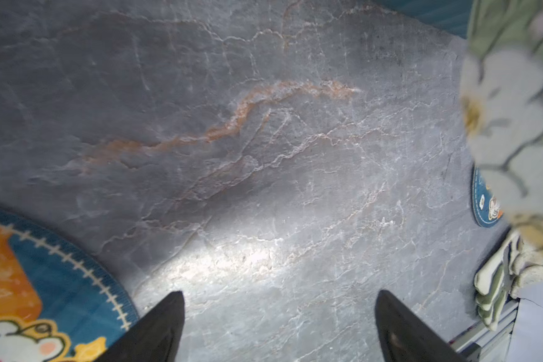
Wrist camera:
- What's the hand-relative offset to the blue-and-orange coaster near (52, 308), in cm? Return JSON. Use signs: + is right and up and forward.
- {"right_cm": -10, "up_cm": 0, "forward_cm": 0}
